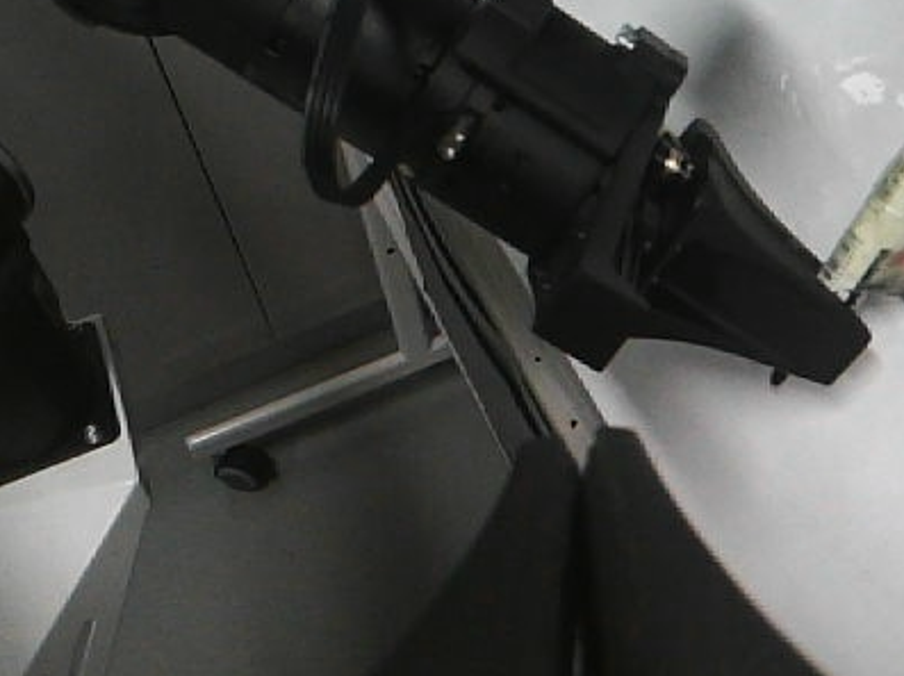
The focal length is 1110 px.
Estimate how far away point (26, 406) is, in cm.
48.6
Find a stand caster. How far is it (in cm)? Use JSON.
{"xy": [247, 470], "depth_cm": 135.5}
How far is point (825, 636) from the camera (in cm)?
32.5
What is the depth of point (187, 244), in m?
1.277
